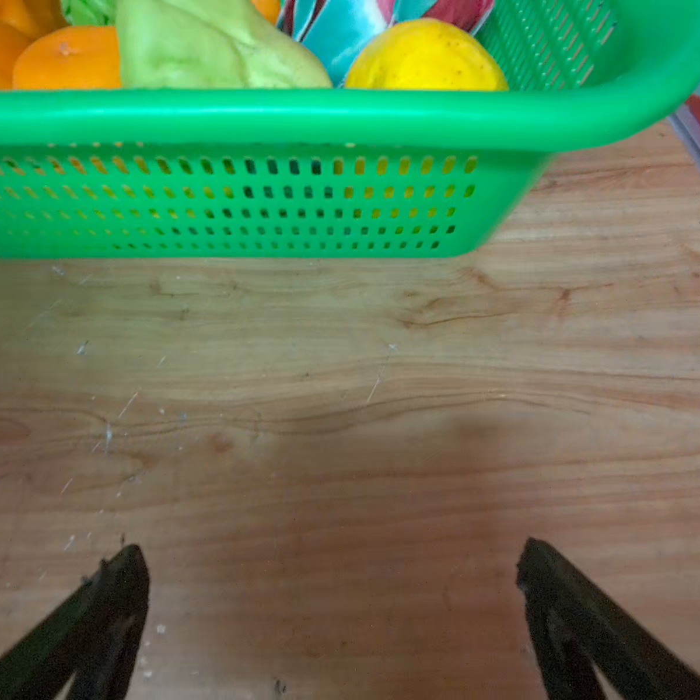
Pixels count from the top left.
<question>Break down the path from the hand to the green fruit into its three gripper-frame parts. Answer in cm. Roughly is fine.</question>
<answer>6 to the left, 12 up and 12 forward</answer>
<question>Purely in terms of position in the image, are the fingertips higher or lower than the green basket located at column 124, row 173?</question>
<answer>lower</answer>
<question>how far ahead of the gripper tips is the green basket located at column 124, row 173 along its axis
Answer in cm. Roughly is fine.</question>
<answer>9</answer>
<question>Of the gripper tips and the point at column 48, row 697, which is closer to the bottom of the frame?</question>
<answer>the point at column 48, row 697</answer>
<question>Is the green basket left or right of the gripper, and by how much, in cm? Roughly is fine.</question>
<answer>8 to the left</answer>
